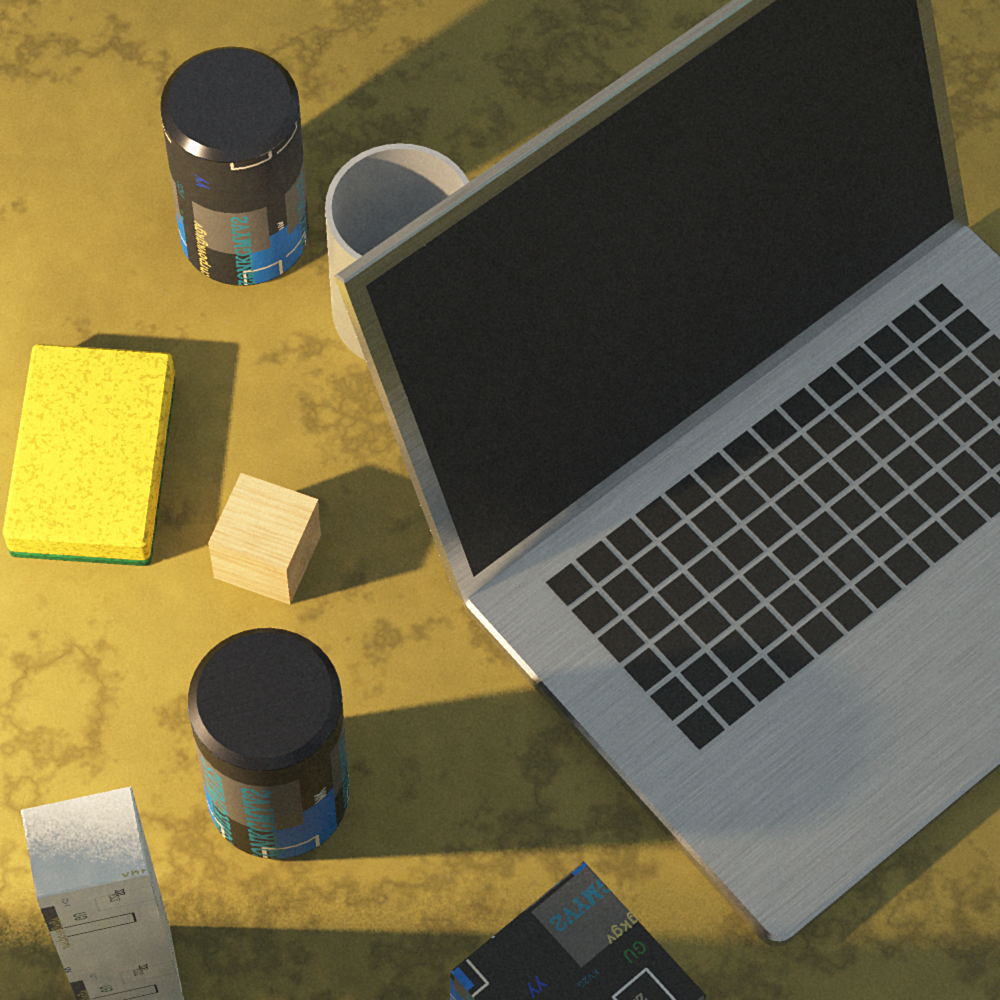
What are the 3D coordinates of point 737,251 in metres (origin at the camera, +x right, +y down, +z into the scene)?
(0.114, -0.119, 1.351)

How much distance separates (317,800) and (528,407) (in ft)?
0.69

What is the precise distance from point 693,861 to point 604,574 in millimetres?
147

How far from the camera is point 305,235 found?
4.710 feet

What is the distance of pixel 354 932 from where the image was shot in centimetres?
128.7

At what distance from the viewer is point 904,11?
134.4 cm

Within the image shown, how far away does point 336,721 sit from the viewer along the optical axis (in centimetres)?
120.6

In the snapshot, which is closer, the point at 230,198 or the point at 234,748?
the point at 234,748

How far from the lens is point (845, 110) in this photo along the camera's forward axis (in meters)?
1.35

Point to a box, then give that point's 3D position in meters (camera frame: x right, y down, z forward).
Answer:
(102, 897), at (-0.158, 0.158, 1.121)

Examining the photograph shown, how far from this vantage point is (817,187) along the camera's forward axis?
136.5 centimetres

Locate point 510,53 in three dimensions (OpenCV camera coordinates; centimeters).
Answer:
(0.6, -23.8, 150.4)

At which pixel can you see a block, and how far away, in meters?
(265, 538), 1.331 meters

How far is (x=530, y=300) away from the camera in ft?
4.20

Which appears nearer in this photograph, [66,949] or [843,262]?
[66,949]

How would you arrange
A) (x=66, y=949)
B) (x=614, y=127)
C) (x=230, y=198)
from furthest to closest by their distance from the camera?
(x=230, y=198)
(x=614, y=127)
(x=66, y=949)

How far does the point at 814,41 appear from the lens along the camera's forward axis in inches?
51.80

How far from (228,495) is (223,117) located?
185mm

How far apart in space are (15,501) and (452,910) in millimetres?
288
